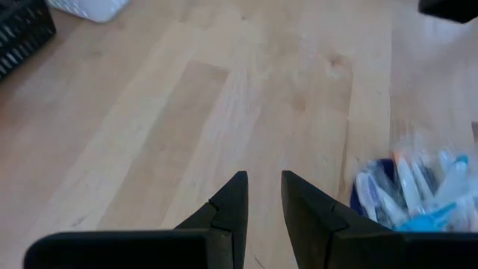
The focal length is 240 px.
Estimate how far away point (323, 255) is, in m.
0.064
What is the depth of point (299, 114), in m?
0.258
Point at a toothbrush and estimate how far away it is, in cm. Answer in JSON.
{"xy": [367, 193], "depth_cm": 21.4}
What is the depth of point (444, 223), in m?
0.200
